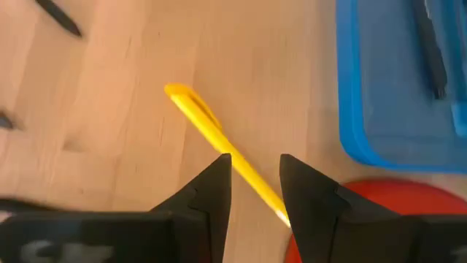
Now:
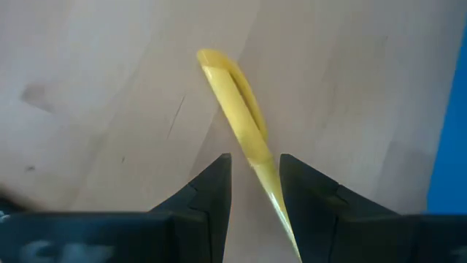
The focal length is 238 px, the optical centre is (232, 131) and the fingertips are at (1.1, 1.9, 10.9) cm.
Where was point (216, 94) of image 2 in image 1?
[186, 114]
